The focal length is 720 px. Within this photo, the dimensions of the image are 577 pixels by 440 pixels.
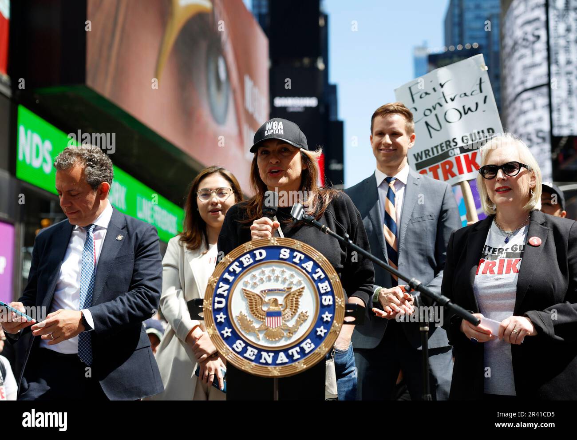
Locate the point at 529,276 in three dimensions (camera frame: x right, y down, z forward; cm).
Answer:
(119, 28, 355)

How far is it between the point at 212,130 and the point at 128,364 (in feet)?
46.7

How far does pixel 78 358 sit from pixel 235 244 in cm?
103

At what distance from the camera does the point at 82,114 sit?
11523mm

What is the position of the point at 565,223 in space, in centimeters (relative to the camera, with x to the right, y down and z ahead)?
(143, 2, 371)

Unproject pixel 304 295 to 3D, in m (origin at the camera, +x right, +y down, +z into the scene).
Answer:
(0.07, 0.32, 3.04)

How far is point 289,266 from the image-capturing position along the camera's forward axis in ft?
10.0

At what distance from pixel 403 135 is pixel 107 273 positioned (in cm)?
224

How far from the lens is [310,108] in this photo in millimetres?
41438

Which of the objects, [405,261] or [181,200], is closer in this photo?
[405,261]

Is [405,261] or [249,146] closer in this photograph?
[405,261]

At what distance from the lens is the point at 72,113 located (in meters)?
11.2

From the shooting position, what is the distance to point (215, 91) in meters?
18.0

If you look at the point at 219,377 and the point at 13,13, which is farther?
the point at 13,13

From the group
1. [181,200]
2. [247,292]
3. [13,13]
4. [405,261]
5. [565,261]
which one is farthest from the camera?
[181,200]

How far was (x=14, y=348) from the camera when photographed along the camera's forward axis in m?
9.67

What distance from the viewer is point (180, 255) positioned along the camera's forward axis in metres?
5.04

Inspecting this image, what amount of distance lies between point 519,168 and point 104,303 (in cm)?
224

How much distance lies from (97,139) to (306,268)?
31.6 feet

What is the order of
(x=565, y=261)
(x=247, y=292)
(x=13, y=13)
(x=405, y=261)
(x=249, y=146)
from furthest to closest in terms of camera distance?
(x=249, y=146), (x=13, y=13), (x=405, y=261), (x=565, y=261), (x=247, y=292)

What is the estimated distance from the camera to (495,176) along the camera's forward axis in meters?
3.76

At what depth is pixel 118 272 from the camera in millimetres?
3836

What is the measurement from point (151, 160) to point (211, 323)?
39.9ft
